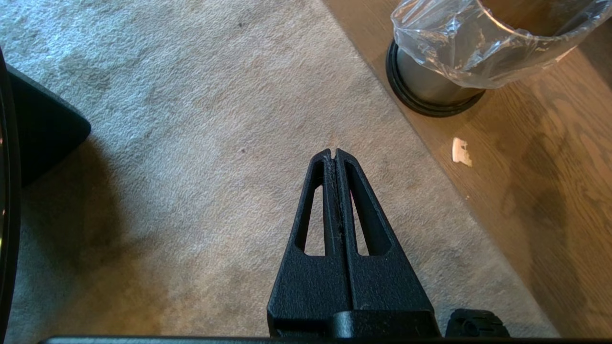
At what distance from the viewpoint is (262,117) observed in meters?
0.682

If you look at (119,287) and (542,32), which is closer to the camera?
(542,32)

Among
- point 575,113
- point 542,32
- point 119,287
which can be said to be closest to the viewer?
point 542,32

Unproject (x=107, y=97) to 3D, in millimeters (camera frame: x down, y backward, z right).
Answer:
(-174, -677, -434)

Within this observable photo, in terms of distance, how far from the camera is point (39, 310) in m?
0.644

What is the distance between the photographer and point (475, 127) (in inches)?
27.40

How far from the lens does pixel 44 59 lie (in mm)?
684

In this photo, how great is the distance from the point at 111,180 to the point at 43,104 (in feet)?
0.664

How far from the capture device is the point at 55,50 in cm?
68.6

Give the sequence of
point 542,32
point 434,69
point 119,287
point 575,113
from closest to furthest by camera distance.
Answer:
1. point 434,69
2. point 542,32
3. point 119,287
4. point 575,113

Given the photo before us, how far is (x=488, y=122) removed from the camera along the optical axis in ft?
2.289

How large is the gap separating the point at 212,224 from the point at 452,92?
0.555 m

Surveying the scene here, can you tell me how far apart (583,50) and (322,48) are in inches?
23.78

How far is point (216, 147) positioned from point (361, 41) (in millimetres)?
407

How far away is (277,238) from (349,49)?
0.451m

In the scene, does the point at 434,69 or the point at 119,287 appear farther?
the point at 119,287

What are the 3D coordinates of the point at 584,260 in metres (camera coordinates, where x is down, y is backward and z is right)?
(0.181, -0.673, 0.609)

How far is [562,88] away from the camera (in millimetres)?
707

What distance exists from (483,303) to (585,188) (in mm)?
348

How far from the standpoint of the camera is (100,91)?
0.678m

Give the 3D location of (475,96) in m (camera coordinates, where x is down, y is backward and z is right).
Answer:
(-0.175, -0.672, 0.370)

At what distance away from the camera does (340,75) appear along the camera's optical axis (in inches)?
27.50

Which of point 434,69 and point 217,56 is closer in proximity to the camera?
point 434,69
